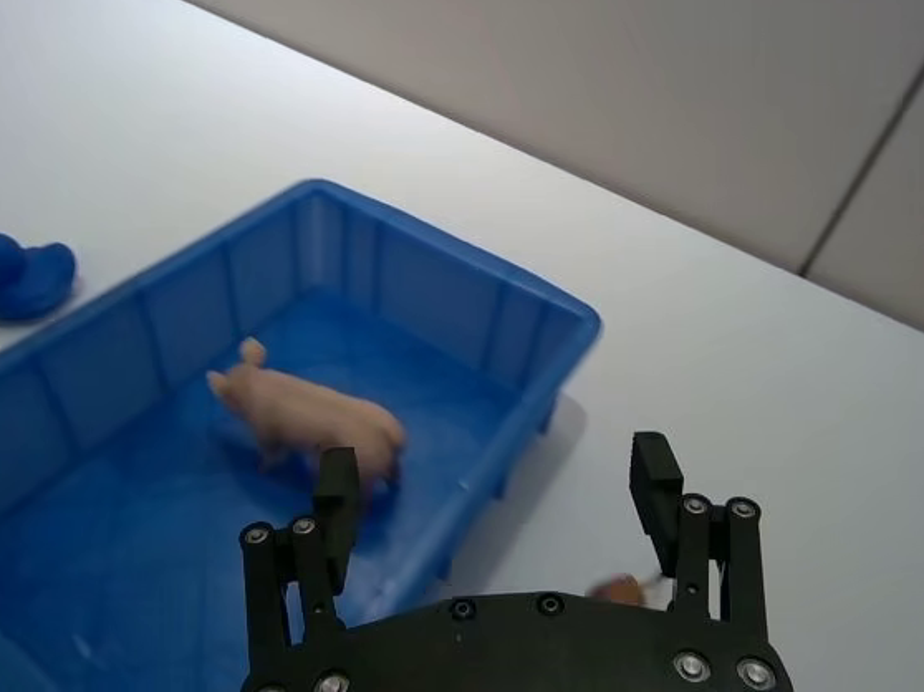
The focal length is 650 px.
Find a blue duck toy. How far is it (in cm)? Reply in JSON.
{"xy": [14, 273], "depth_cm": 32.8}
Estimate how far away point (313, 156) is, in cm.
50.8
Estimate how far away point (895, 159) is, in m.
0.418
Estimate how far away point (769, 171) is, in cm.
46.6
